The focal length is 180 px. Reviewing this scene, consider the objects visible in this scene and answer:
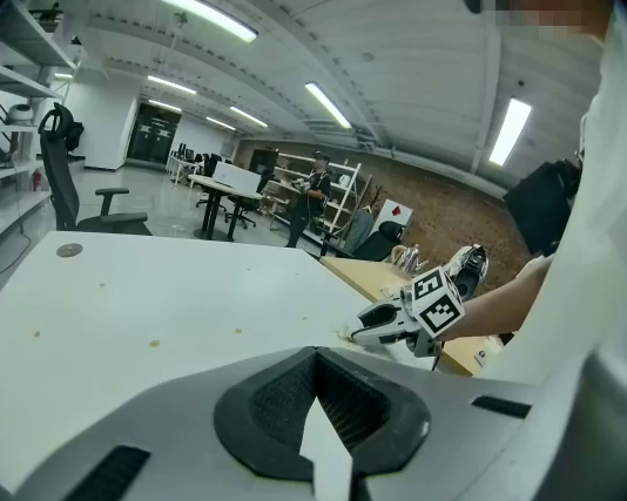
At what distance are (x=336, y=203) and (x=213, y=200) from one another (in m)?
2.644

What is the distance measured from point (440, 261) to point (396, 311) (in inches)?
138.85

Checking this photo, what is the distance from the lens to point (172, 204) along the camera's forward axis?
2.829 metres

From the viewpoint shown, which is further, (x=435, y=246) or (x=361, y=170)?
(x=361, y=170)

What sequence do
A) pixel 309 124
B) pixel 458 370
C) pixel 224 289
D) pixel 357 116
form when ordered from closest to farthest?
pixel 224 289
pixel 458 370
pixel 357 116
pixel 309 124

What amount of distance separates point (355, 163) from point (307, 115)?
66.66 inches

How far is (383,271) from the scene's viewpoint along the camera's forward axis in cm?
101.9

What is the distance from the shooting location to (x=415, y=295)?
0.267 m

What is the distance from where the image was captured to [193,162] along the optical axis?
4.564m

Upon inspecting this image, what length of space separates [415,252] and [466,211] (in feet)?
9.537

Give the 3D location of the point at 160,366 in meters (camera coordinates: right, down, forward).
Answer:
(-0.170, 0.126, 0.135)

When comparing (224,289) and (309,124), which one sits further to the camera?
(309,124)

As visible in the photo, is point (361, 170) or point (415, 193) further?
point (361, 170)

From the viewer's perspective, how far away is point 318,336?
0.300 meters

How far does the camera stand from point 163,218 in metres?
2.187

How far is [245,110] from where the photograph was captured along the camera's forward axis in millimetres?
4316

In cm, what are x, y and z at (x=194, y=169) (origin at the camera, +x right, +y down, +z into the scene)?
(-360.8, -253.0, 461.3)

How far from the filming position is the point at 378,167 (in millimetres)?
3829

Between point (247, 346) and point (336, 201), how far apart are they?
4.206m

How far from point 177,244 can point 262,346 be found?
13.17 inches

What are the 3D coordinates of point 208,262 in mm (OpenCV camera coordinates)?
(-240, 24, 370)

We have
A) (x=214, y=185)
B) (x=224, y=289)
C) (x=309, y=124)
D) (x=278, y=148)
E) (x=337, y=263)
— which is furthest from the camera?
(x=278, y=148)

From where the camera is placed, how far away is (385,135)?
333.1cm
